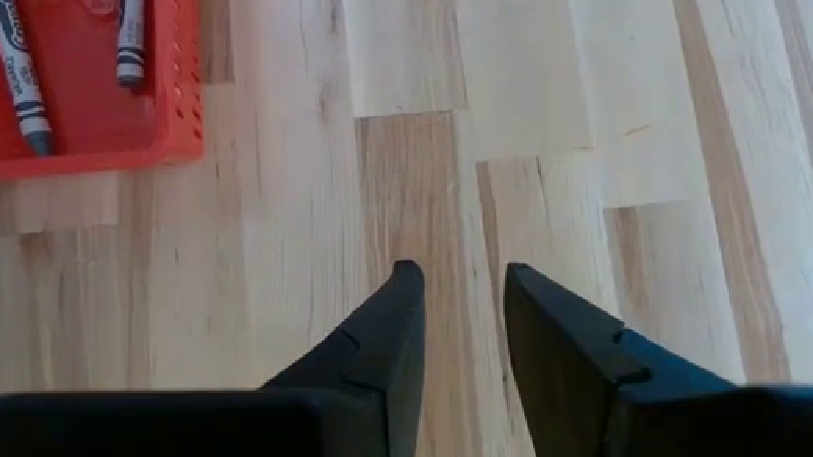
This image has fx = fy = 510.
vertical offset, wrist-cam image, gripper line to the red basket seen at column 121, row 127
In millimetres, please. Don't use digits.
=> Up: fifteen millimetres.
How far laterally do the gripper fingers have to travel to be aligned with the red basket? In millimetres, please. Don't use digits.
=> Left: one hundred twenty-three millimetres.
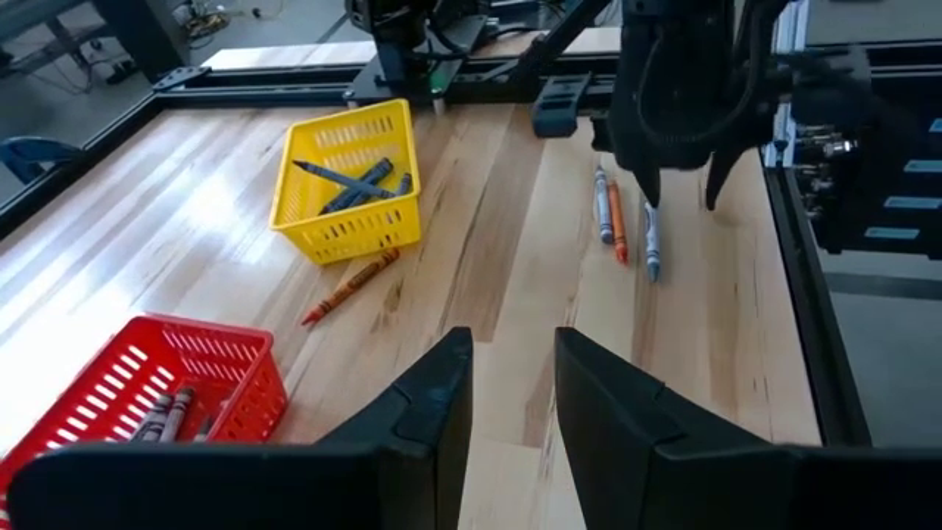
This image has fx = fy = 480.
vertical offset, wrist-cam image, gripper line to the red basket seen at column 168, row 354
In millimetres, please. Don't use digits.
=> Down: one hundred six millimetres.
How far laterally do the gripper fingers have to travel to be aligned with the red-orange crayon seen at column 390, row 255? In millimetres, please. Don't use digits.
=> Left: seventy-seven millimetres.
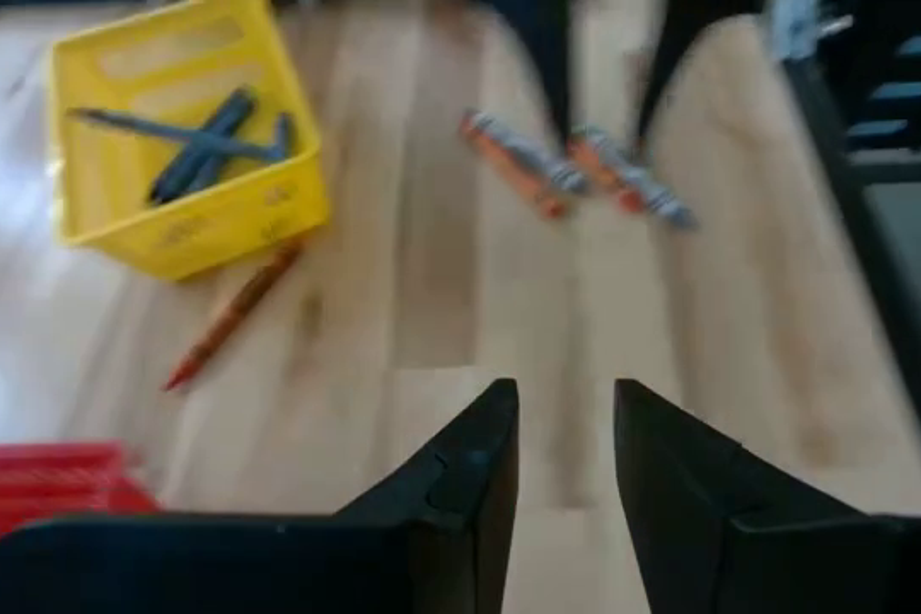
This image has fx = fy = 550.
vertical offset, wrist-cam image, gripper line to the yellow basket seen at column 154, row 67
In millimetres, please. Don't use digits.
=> Up: eighty millimetres.
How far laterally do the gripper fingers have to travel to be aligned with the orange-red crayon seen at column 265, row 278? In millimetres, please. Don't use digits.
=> Left: one hundred thirty-eight millimetres.
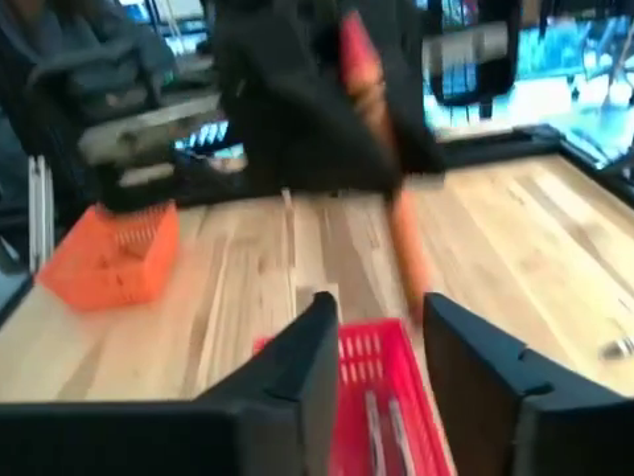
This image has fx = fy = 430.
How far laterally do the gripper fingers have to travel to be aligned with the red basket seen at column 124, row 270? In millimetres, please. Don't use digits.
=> Left: two hundred thirty-two millimetres.
